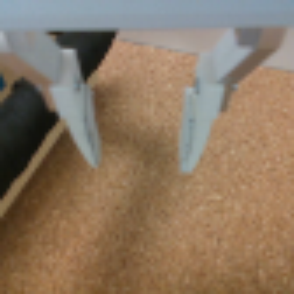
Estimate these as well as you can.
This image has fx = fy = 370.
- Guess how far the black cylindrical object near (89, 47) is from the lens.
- Looks like 23.5 cm.
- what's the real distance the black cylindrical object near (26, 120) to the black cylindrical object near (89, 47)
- Estimated: 6.9 cm.
